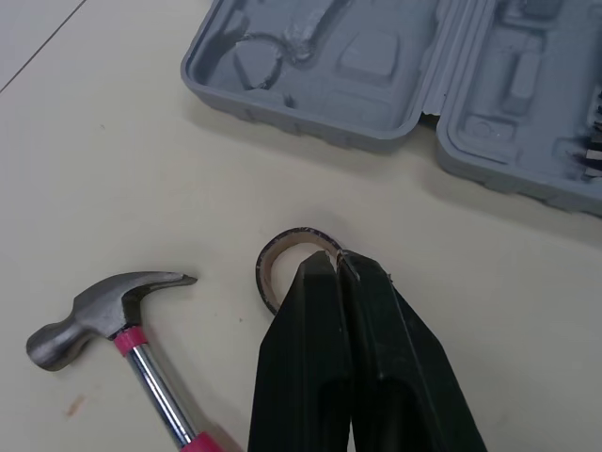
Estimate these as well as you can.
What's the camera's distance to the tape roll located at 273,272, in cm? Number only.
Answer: 16.2
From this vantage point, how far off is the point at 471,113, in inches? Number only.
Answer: 6.4
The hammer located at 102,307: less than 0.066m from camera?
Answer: No.
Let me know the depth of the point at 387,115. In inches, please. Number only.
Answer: 6.7
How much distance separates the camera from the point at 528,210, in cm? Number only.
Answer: 15.9
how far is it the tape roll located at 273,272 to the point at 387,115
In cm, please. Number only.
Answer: 8.9
